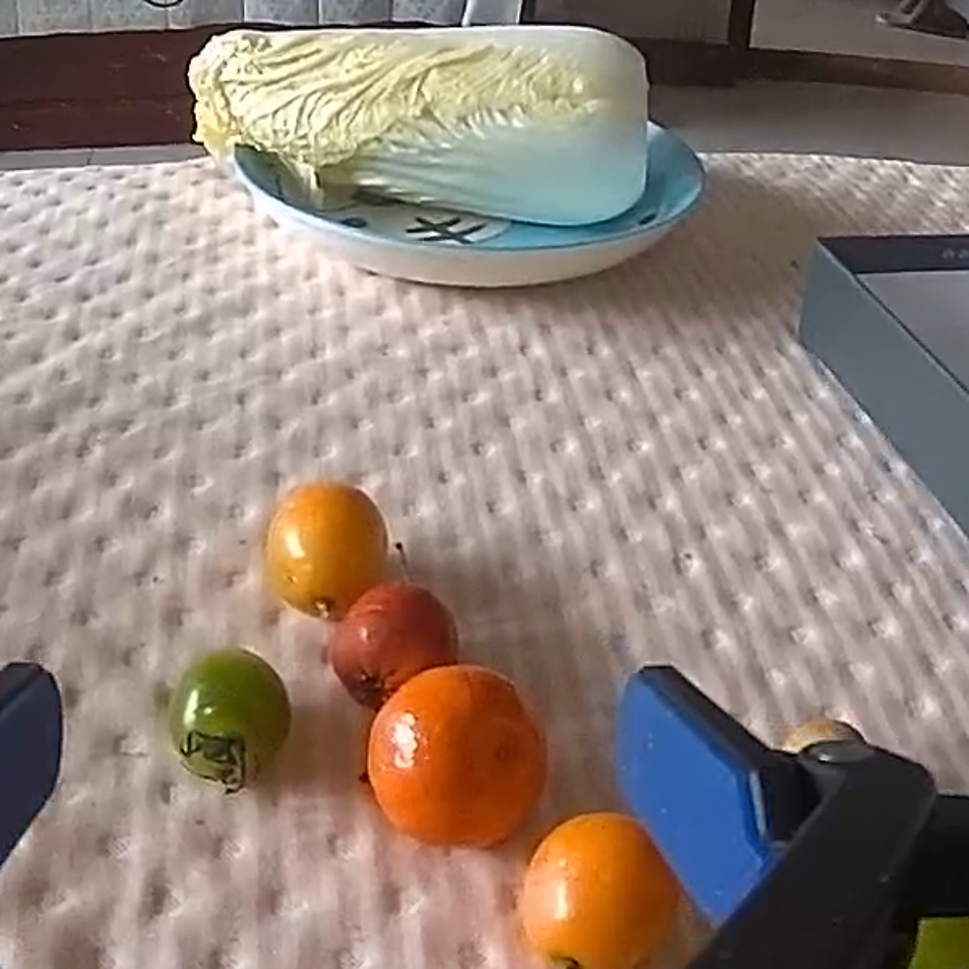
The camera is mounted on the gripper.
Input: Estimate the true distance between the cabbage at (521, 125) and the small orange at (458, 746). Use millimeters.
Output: About 298 millimeters apart.
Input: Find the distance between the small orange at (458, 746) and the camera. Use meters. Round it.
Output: Close to 0.24 meters.
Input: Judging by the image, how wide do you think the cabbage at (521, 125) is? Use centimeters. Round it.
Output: About 7 centimeters, judging by the image.
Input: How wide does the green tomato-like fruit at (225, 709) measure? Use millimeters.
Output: My estimate is 27 millimeters.
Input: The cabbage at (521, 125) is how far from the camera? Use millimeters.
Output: Estimated at 469 millimeters.
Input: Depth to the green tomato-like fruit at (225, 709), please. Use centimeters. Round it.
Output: Depth: 26 centimeters.
